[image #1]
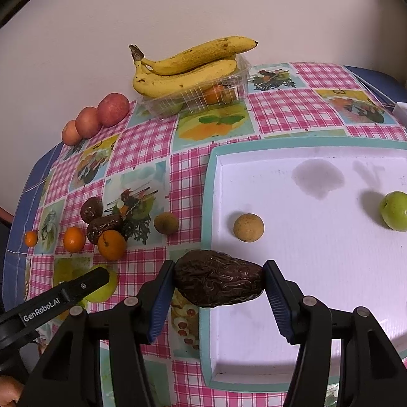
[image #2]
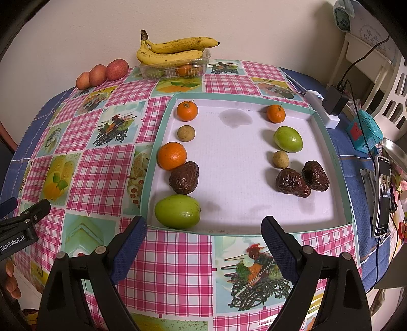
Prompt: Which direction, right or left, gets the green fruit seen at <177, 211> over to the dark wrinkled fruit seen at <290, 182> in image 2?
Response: right

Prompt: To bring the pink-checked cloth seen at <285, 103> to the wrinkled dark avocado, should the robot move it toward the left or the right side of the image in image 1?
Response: left

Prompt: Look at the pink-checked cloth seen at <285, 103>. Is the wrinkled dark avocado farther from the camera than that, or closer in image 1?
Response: closer

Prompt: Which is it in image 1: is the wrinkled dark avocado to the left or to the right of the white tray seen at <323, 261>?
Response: left

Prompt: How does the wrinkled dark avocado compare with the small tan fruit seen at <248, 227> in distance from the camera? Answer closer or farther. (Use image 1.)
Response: closer

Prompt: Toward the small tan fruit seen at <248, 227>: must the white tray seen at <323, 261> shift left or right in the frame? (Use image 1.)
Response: left

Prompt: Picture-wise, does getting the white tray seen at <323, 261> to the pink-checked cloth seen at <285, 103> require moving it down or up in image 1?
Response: up

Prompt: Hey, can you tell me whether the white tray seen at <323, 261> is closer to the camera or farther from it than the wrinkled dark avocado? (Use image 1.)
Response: farther

